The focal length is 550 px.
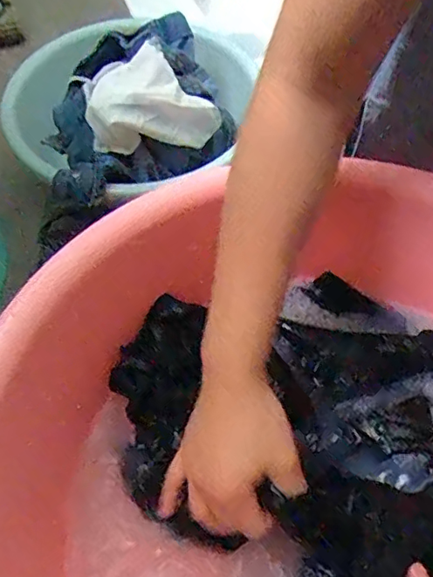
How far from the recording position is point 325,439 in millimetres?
448

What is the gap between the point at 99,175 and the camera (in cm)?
50.0

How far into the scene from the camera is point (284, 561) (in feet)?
1.329

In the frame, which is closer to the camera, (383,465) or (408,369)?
(383,465)

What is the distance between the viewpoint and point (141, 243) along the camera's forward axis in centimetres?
41.7

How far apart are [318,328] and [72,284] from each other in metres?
0.224

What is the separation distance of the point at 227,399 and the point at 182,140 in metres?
0.280

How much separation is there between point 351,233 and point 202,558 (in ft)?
0.934

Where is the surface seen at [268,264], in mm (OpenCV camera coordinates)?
(32, -15, 341)

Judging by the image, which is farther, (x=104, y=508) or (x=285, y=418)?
(x=104, y=508)

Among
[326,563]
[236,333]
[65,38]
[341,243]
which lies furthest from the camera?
[65,38]

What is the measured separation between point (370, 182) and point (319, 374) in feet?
0.545

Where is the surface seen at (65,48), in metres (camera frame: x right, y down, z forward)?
(-0.176, -0.281, 0.634)

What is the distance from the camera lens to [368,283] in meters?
0.485

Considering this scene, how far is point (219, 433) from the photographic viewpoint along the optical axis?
366 millimetres

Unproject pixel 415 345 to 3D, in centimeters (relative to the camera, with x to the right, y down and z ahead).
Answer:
(17.6, 5.0, 48.6)

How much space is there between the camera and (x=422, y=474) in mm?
426

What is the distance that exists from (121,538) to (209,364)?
6.44 inches

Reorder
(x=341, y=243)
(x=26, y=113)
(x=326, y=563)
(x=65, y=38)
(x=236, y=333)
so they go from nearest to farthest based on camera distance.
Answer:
(x=236, y=333) < (x=326, y=563) < (x=341, y=243) < (x=26, y=113) < (x=65, y=38)

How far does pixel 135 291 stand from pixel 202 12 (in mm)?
743

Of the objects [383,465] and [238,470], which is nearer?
[238,470]

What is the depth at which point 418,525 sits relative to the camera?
40.3 centimetres

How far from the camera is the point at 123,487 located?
43.4 cm
